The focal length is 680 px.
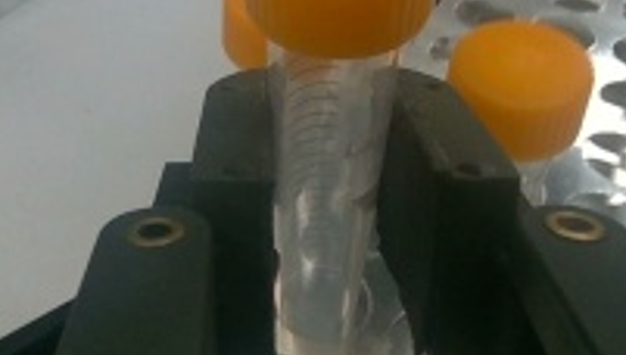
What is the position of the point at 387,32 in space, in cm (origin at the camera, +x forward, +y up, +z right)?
(6.8, 1.5, 0.7)

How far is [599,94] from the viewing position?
18.4cm

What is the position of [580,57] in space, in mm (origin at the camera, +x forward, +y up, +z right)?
(102, 18, 40)

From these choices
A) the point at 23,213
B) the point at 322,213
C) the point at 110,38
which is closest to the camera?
the point at 322,213

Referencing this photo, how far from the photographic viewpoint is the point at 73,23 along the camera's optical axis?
32.6 cm

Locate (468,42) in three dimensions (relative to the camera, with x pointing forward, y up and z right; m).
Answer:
(0.097, 0.019, 0.022)

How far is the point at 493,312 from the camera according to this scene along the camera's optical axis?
0.272 feet

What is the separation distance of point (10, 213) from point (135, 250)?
0.198m

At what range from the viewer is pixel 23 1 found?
336 mm

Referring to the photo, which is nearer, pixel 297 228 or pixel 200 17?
pixel 297 228

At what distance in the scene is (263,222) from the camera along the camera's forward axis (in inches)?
3.04

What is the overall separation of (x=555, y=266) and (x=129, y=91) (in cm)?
25.1

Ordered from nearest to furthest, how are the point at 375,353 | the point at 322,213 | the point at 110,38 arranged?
the point at 322,213 → the point at 375,353 → the point at 110,38

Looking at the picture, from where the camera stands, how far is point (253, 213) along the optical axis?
0.251ft

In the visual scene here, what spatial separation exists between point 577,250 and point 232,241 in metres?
0.037

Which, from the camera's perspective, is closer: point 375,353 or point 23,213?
point 375,353

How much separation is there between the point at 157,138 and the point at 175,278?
8.47 inches

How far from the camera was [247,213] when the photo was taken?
76 mm

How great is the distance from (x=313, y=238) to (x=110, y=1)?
285 mm

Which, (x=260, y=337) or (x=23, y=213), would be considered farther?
(x=23, y=213)

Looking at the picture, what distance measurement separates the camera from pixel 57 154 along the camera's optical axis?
0.870 feet

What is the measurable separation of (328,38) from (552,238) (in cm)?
3.2

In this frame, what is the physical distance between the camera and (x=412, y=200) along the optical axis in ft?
0.276
